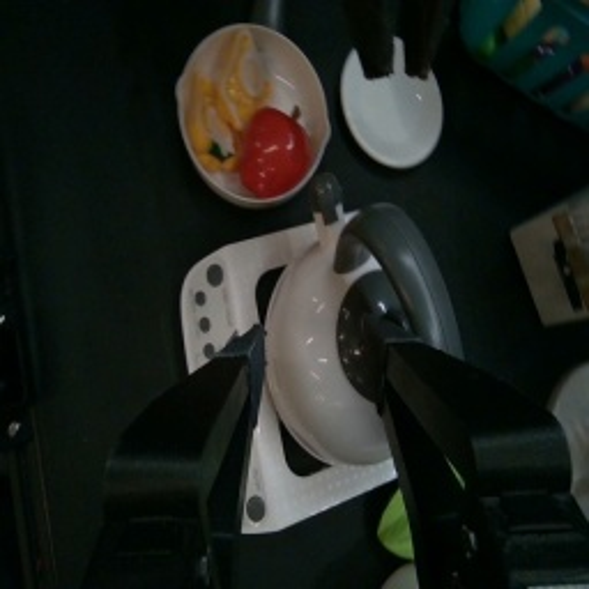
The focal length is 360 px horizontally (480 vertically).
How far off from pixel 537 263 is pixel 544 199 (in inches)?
3.17

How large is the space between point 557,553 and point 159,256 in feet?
0.950

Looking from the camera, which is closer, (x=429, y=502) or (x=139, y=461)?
(x=139, y=461)

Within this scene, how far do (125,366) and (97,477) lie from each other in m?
0.063

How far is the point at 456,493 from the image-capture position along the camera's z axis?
0.343ft

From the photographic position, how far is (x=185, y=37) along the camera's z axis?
0.335 m

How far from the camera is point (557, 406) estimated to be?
0.331m

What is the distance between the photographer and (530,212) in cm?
37.2

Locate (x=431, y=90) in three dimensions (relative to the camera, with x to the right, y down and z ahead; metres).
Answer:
(0.136, -0.153, 0.360)

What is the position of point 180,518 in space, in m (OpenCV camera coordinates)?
(-0.023, 0.033, 0.070)

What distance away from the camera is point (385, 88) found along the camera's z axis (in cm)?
35.6

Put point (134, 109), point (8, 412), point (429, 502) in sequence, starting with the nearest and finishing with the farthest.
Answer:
1. point (429, 502)
2. point (8, 412)
3. point (134, 109)

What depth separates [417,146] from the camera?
1.150 ft

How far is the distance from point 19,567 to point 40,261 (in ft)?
0.540

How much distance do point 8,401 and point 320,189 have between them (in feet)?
0.804

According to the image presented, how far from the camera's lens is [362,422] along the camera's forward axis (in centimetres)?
22.0

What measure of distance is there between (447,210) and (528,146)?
0.119 m

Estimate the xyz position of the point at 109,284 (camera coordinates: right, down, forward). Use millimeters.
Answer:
(-150, -6, 288)

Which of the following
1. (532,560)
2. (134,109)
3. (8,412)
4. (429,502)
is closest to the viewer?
(532,560)

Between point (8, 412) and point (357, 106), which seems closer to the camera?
point (8, 412)

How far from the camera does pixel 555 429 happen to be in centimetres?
7.4

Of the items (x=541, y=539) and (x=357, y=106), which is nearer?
(x=541, y=539)

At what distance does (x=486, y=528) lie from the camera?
0.232ft
